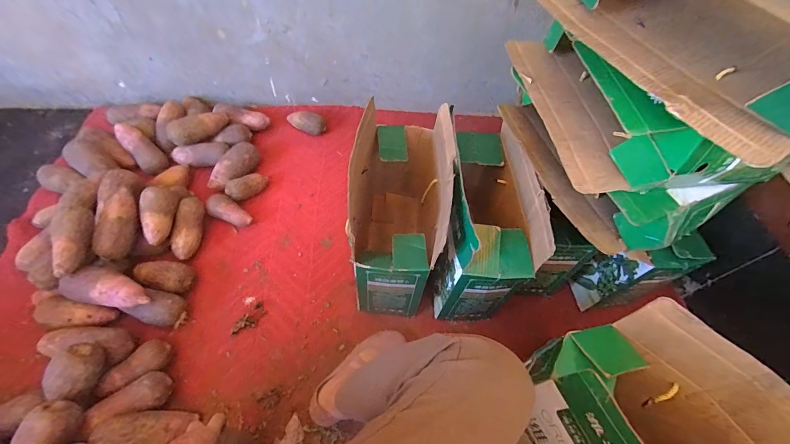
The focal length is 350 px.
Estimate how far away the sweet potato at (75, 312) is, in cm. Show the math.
Edges: (32, 313), (119, 313)
True span ~ 18.7 cm
Span in pixels = 119 - 32 = 87 px
Depth = focal length * true span / span in pixels = 350 * 18.7 / 87 = 75.2 cm
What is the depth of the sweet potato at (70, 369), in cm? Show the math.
Edges: (44, 371), (104, 371)
True span ~ 11.3 cm
Span in pixels = 104 - 44 = 60 px
Depth = focal length * true span / span in pixels = 350 * 11.3 / 60 = 65.9 cm
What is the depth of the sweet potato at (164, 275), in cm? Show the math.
Edges: (133, 268), (194, 281)
True span ~ 14.6 cm
Span in pixels = sqrt((194 - 133)**2 + (281 - 268)**2) = 62 px
Depth = focal length * true span / span in pixels = 350 * 14.6 / 62 = 82.4 cm
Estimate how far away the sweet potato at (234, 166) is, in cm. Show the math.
Edges: (207, 184), (260, 154)
True span ~ 17.4 cm
Span in pixels = sqrt((260 - 207)**2 + (184 - 154)**2) = 61 px
Depth = focal length * true span / span in pixels = 350 * 17.4 / 61 = 99.8 cm
